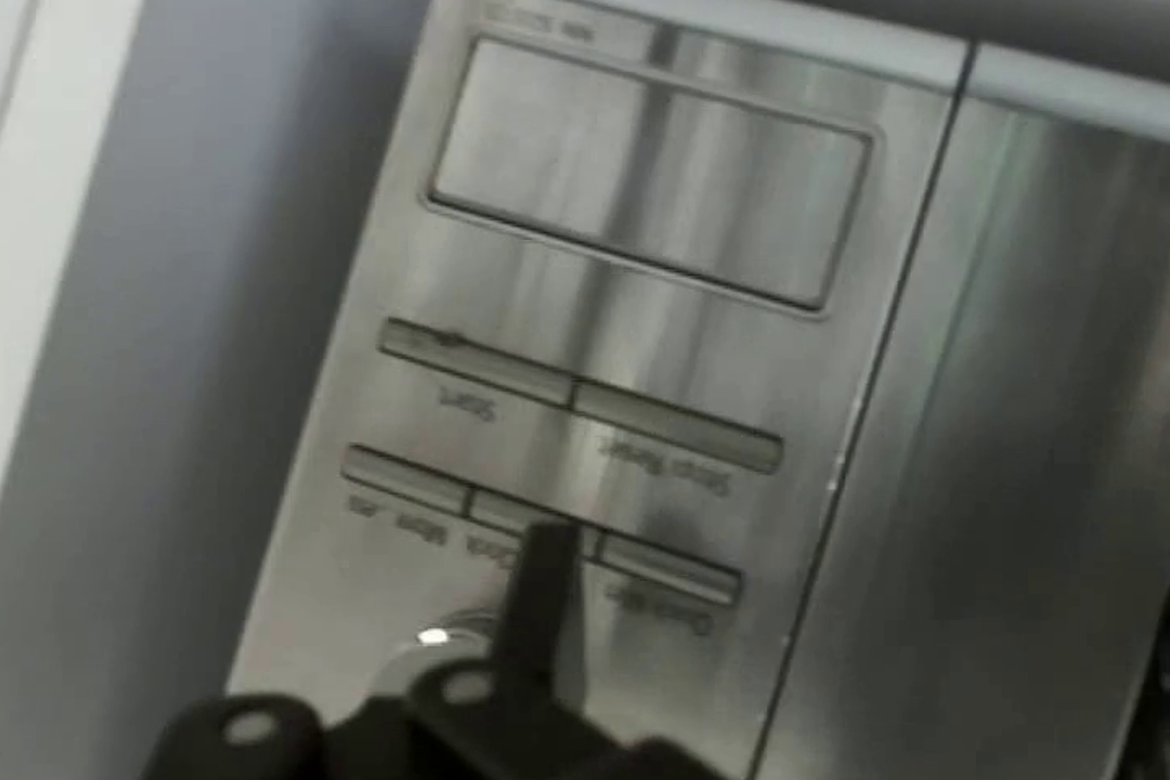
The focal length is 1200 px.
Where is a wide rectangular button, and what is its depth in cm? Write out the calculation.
Position in the image: (681, 426)
Edges: (577, 392), (779, 458)
Size in pixels = √((779 − 577)² + (458 − 392)²) = 213 px
Real size ≈ 3.3 cm
Depth = focal length × real size / size in pixels = 1200 × 3.3 / 213 = 18.6 cm
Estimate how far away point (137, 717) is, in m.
0.252
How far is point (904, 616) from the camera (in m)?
0.180
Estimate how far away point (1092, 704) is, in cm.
17.4
